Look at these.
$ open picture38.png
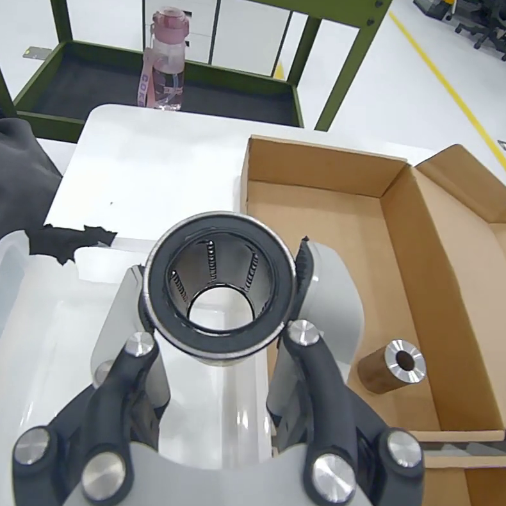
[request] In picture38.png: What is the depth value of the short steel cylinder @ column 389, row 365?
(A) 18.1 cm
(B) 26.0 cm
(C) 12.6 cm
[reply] (B)
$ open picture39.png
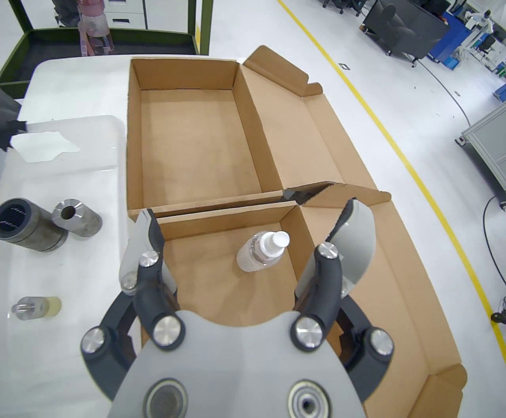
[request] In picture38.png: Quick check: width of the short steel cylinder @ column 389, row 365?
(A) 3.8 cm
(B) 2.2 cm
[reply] (A)
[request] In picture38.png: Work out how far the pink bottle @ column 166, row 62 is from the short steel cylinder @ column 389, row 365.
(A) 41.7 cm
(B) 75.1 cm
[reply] (B)
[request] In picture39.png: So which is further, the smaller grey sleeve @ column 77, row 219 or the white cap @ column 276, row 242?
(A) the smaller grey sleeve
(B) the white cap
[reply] (A)
